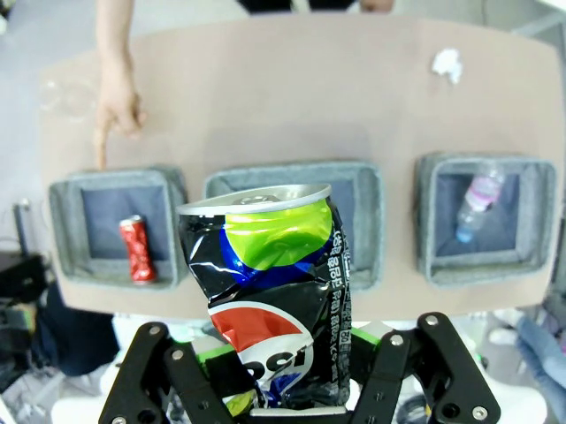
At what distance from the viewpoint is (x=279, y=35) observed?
521mm

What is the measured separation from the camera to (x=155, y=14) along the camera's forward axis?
1.32 meters

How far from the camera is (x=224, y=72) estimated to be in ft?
1.79

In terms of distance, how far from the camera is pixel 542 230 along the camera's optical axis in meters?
0.50

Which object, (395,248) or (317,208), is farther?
(395,248)

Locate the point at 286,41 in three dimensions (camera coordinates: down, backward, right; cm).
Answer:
(-31.8, -52.2, 1.0)

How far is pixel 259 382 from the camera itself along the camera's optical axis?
96 millimetres

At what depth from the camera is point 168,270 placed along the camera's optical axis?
62.5 centimetres

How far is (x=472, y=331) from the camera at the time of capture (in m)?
0.74

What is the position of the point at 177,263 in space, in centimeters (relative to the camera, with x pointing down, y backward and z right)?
(7.8, -55.2, -18.3)

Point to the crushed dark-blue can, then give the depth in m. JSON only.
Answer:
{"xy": [270, 291], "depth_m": 0.090}

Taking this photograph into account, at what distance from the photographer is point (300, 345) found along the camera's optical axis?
9.4 centimetres

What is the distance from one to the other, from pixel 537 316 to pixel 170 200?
210.0 cm

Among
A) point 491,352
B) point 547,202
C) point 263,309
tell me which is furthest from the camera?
point 491,352

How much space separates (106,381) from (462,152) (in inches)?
35.59

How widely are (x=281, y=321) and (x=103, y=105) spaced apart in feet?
1.59

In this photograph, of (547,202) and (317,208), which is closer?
(317,208)

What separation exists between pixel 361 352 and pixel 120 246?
25.18 inches
